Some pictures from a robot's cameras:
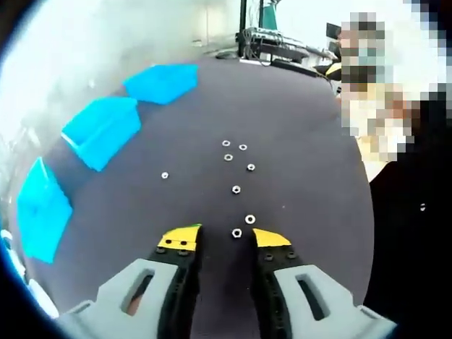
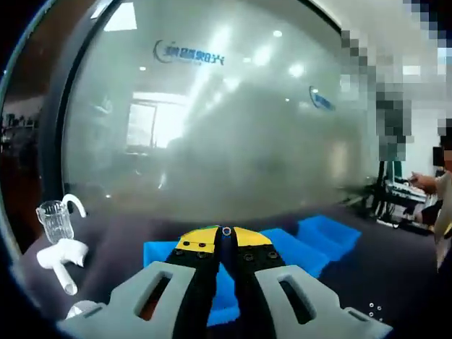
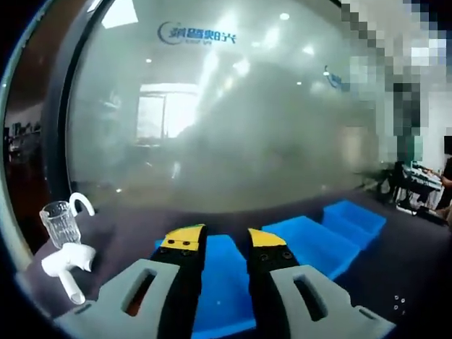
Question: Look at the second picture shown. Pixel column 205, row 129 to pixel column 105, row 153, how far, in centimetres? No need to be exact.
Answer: 33 centimeters.

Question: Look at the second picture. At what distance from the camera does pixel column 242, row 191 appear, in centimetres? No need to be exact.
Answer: 51 centimeters.

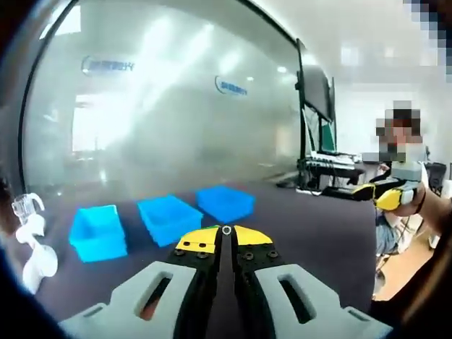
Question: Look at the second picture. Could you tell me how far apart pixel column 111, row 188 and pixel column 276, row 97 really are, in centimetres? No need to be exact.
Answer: 64 centimeters.

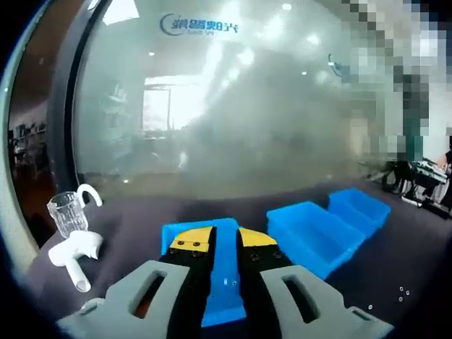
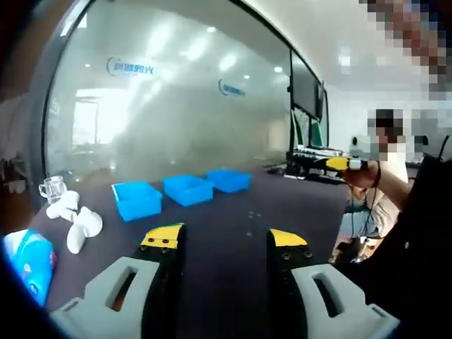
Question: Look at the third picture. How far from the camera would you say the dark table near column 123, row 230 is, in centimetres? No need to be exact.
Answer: 28 centimeters.

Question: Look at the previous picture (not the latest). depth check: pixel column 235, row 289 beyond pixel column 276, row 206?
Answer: No.

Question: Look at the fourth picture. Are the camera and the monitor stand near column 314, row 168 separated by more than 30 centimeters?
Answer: Yes.

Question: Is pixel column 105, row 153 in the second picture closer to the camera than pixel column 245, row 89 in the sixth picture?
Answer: Yes.

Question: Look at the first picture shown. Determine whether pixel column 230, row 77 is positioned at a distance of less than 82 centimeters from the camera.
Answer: Yes.

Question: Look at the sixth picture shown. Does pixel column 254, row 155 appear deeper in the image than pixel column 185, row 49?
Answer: Yes.

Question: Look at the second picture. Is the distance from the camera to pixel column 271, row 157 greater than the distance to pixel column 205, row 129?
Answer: Yes.

